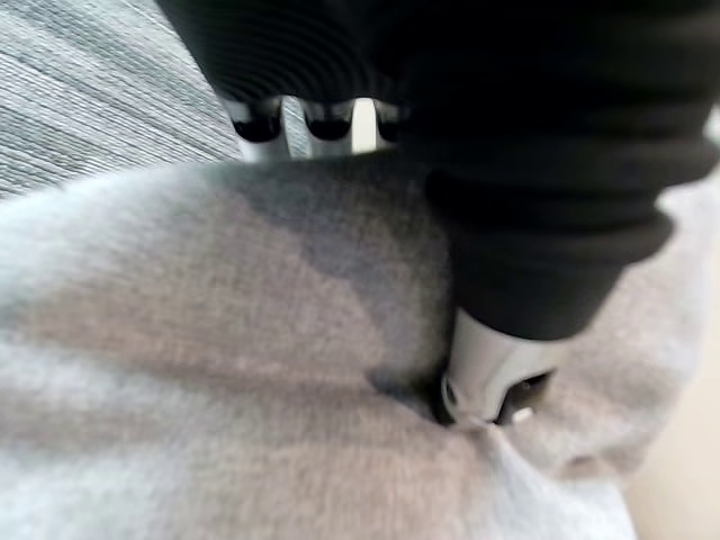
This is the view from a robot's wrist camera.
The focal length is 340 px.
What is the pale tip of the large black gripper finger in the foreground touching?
The pale fingertip is touching a piece of greyish fabric.
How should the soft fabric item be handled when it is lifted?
It should be pinched firmly by a fold and lifted gently so that it neither slips nor snags.
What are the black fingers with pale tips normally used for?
They are normally used for grasping and manipulating objects.
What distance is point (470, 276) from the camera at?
0.068 m
